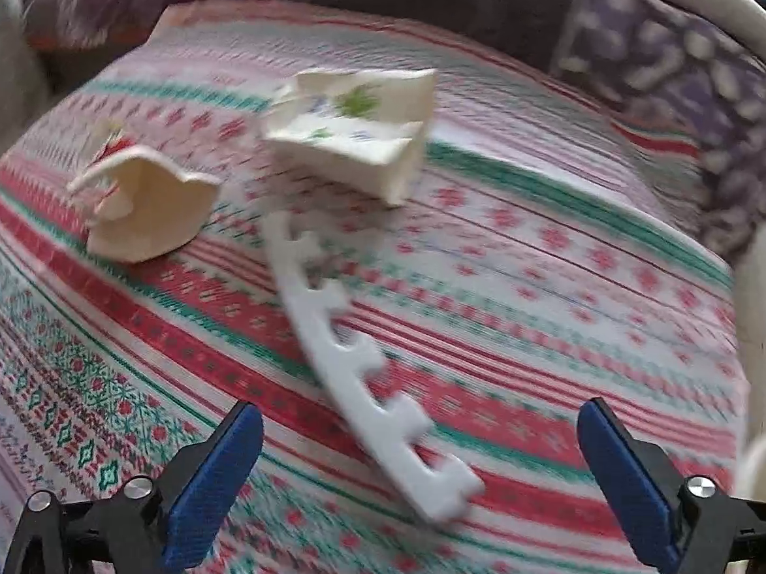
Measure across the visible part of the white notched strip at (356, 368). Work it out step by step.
Real size ≈ 2.5 cm
Opposite edges: (324, 390), (381, 352)
Size in pixels = √((381 - 324)² + (390 - 352)²) = 69 px
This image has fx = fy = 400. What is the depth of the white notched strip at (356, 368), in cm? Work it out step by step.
Depth = focal length · real size / size in pixels = 400 · 2.5 / 69 = 14.5 cm
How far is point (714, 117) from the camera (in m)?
0.26
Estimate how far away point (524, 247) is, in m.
0.19
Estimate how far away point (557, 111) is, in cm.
26.4
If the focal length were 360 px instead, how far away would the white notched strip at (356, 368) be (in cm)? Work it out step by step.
Depth = focal length · real size / size in pixels = 360 · 2.5 / 69 = 13.0 cm
